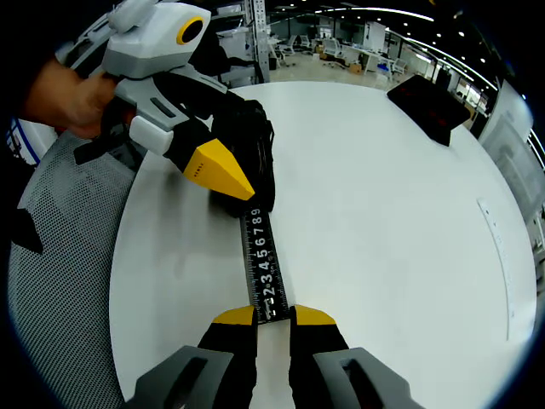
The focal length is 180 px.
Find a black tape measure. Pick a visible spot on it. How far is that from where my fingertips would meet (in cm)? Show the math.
Where the fingertips would meet: at (279, 299), depth ≈ 12.5 cm
Black tape measure: at (266, 285), depth ≈ 11.3 cm
Ahead = object depth − fingertip depth = 11.3 − 12.5 = -1.2 cm
Right of the fingertips ≈ -0.9 cm
Down from the fingertips ≈ -1.6 cm
Distance = √(ahead² + right² + down²) = √((-1.2)² + (-0.9)² + (-1.6)²) = 2.2 cm
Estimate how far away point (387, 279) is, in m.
0.130
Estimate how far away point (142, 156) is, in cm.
25.6
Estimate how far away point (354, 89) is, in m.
0.347
